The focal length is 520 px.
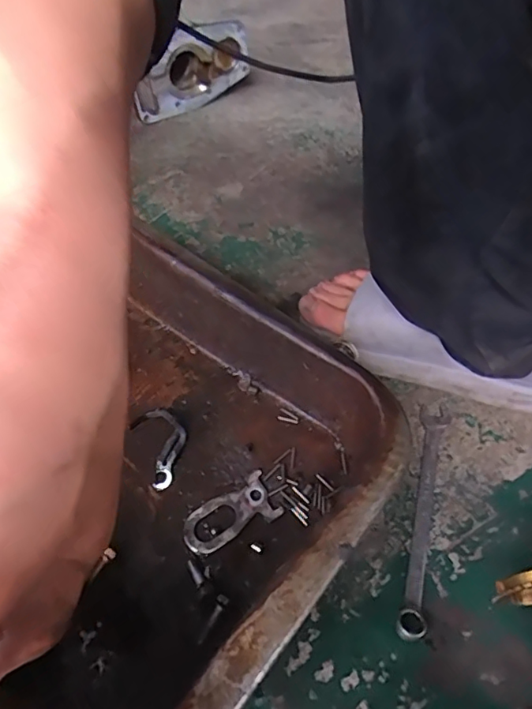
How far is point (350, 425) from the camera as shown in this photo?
402 millimetres

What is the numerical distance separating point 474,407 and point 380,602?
0.663ft

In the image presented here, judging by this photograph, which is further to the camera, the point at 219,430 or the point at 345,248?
the point at 345,248

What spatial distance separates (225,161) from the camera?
2.405ft

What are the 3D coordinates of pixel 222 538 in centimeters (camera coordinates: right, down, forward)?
(-3.3, 13.8, 38.9)

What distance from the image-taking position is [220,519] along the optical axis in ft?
1.301

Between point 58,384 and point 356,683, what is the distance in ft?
1.076

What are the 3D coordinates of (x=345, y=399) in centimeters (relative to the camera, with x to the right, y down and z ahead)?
(5.9, 3.4, 38.5)

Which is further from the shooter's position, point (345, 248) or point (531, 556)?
point (345, 248)

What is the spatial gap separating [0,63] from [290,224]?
0.530 m

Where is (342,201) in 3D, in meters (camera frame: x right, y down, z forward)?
(0.102, -0.203, 0.688)

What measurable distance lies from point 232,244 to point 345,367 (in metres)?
0.316

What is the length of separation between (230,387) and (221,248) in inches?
8.61

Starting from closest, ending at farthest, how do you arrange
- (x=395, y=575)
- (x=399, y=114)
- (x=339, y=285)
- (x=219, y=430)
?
(x=399, y=114)
(x=395, y=575)
(x=219, y=430)
(x=339, y=285)

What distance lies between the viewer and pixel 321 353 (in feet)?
1.227

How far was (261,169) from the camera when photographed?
2.404 ft

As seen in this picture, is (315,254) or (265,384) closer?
(265,384)

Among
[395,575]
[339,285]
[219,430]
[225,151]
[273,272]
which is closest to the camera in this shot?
[395,575]

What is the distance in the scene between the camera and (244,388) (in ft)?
1.522

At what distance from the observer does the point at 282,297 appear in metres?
0.572

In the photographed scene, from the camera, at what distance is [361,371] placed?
36.1 centimetres

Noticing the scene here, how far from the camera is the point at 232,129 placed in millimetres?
783

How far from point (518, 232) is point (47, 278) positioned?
11.12 inches
